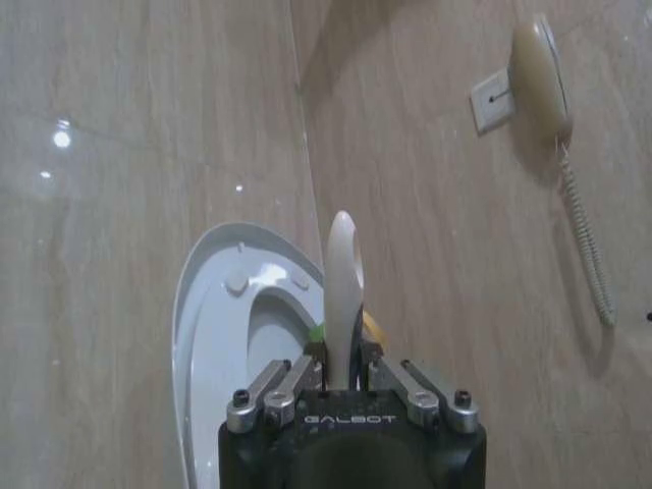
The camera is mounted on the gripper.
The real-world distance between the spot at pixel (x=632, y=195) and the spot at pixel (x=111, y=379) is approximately 98.1 centimetres.
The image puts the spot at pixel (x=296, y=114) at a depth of 116.9 centimetres.
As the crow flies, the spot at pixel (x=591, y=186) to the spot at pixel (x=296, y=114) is 85.8 centimetres.
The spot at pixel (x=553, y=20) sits 70.6 centimetres from the camera.
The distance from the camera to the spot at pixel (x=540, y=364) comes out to 69.9 centimetres.
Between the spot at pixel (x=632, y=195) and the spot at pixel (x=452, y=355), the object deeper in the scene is the spot at pixel (x=452, y=355).
